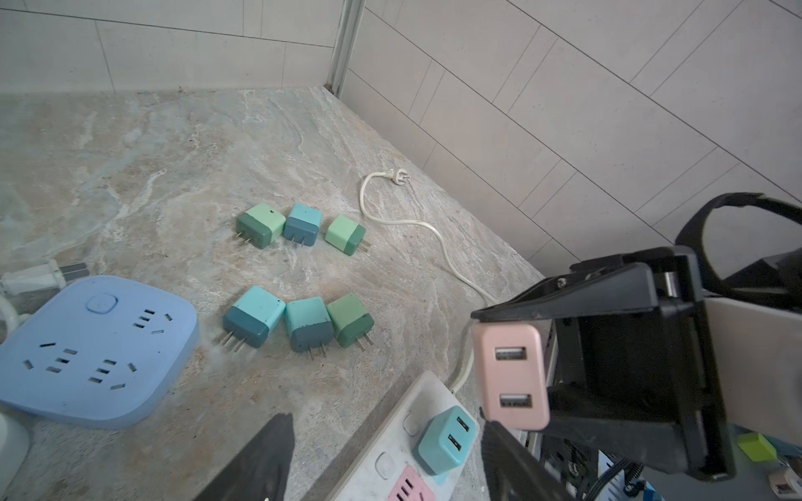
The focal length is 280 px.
1. Which horizontal direction in the frame leads the plug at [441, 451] to the blue socket cube at [302, 226]? Format: JSON
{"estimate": "left"}
2. Hey, quick question: would the blue socket cube at [302, 226] be narrow enough for the gripper if the fingers open to 1.2 in? Format: JSON
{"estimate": false}
3. Using the blue socket cube at [302, 226] as the baseline, is the plug closer to the camera or farther from it? Format: JSON
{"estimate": "closer"}
